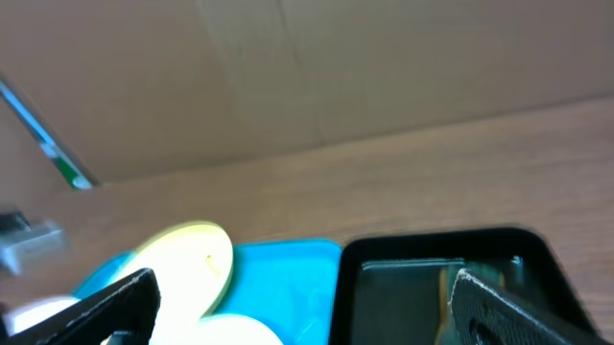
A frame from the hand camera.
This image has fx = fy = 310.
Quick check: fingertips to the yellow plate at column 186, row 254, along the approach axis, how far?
29 cm
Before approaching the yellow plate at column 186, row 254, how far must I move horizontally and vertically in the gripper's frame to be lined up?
18 cm to the left, 23 cm down
